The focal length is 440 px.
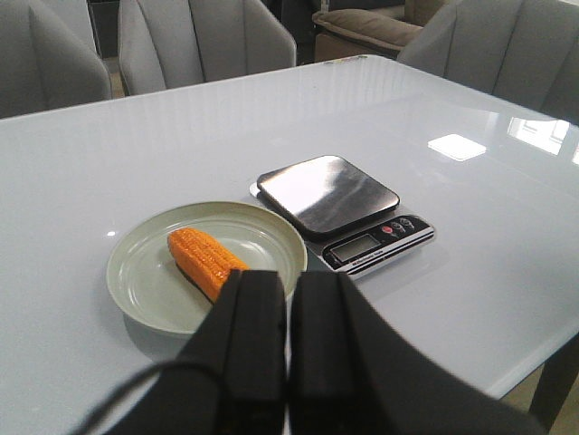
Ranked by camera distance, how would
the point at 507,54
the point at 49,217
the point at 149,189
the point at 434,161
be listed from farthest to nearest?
1. the point at 507,54
2. the point at 434,161
3. the point at 149,189
4. the point at 49,217

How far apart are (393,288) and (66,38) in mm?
918

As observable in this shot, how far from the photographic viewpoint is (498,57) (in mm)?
1104

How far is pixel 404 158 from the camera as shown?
705 millimetres

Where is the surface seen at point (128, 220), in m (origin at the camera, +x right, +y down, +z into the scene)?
(-0.198, 0.029, 0.547)

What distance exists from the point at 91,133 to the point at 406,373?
773 mm

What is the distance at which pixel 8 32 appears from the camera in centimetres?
97.0

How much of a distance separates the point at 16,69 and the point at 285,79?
59.6 centimetres

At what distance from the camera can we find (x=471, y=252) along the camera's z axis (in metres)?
0.52

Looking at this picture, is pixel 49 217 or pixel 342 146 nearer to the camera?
pixel 49 217

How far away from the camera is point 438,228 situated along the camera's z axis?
21.75 inches

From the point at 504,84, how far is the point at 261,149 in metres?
0.74

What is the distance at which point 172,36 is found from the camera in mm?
1174

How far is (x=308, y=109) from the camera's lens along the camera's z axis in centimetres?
85.9

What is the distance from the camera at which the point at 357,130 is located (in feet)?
2.57

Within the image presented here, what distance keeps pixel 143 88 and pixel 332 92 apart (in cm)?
47.6

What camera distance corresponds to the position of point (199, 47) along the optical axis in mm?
1236

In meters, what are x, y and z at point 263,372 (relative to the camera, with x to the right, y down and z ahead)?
(-0.005, 0.030, 0.077)

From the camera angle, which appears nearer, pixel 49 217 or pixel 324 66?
pixel 49 217

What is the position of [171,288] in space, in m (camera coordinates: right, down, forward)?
(-0.118, 0.090, 0.440)

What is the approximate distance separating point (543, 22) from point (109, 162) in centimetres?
97.9

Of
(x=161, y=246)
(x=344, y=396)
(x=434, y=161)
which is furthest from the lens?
(x=434, y=161)
